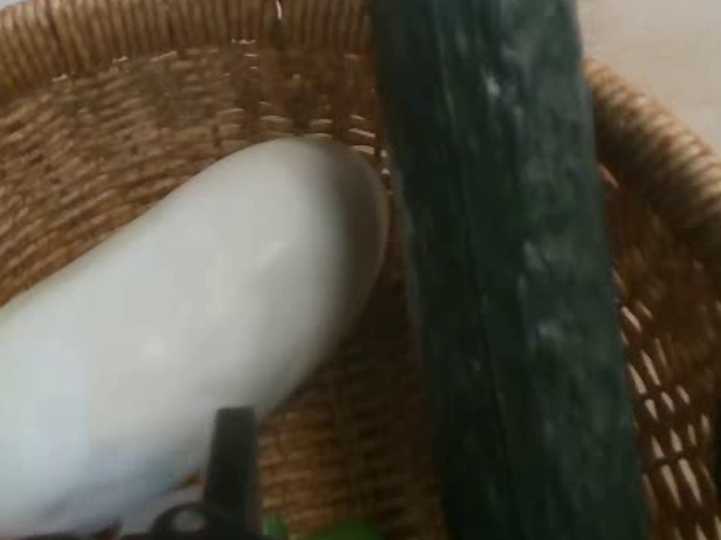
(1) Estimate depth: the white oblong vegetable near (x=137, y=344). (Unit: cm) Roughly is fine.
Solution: About 22 centimeters.
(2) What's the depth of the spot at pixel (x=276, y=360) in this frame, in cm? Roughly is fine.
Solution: About 23 centimeters.
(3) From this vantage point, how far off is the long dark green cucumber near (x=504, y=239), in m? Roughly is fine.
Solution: About 0.19 meters.
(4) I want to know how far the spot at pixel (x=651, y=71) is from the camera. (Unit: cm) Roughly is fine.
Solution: About 30 centimeters.
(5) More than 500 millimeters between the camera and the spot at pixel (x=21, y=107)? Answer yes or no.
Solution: No.
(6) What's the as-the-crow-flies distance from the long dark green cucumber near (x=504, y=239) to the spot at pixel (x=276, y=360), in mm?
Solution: About 67 millimeters.
